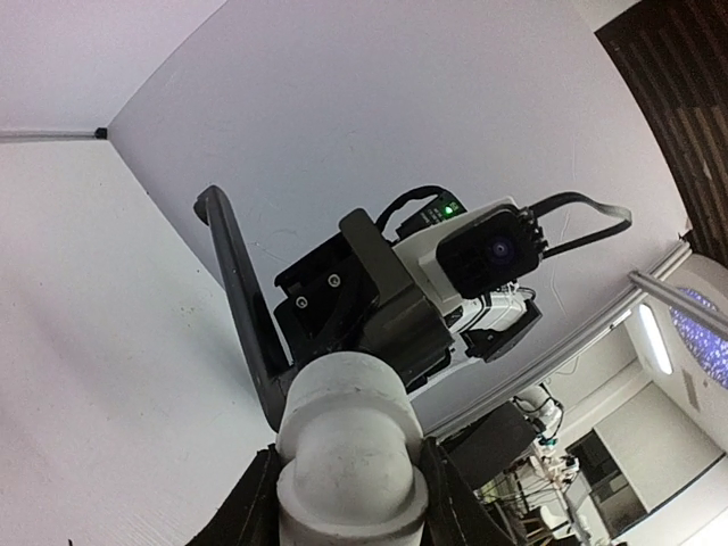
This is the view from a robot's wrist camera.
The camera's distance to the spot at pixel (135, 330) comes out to 0.494 m.
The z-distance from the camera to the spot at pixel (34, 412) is 0.285 m.
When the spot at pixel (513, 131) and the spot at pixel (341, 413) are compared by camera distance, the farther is the spot at pixel (513, 131).
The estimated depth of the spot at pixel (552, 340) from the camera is 0.790 m.
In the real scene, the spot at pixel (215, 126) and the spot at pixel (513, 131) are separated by 0.597 m, point to point.
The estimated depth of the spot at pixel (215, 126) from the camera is 0.723 m.
